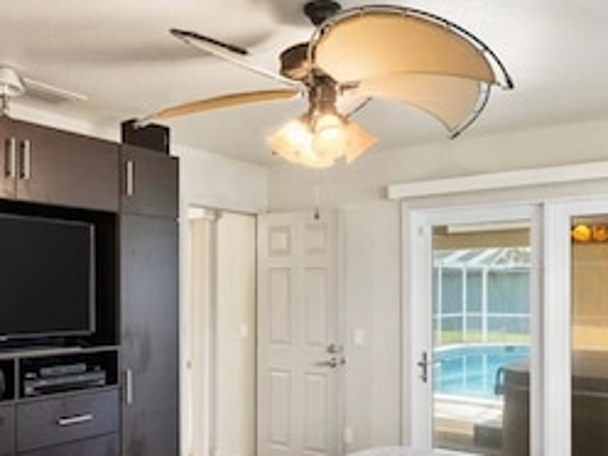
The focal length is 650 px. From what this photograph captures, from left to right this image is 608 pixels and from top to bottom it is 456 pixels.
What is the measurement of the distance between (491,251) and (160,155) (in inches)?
90.8

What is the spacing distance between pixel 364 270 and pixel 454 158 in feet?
3.50

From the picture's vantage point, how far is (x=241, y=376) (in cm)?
552

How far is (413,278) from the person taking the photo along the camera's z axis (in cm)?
466

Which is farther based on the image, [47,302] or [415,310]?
[415,310]

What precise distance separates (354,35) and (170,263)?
2235 mm

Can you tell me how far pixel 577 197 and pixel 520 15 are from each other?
71.6 inches

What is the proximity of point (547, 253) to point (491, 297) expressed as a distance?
1.68ft

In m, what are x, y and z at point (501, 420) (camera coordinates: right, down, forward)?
(1.37, 1.34, 4.33)

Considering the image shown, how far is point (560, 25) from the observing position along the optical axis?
268cm

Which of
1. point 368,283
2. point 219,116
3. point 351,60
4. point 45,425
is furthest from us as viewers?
point 368,283

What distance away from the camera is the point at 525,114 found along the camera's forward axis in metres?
3.93

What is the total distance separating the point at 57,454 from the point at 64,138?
1573mm

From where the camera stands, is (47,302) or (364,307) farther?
(364,307)

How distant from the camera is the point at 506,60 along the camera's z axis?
307 centimetres

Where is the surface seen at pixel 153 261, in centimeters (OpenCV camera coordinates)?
(-87, 21, 374)

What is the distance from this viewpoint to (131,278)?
3.60m

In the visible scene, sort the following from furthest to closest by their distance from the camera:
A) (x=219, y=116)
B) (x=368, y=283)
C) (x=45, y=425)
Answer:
1. (x=368, y=283)
2. (x=219, y=116)
3. (x=45, y=425)

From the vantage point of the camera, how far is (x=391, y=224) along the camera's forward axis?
15.8 feet

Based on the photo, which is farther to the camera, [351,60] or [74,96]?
[74,96]

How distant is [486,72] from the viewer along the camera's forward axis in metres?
2.00

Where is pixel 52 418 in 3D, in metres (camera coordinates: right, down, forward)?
(-1.23, 0.94, 3.10)

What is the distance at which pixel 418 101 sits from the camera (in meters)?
2.36
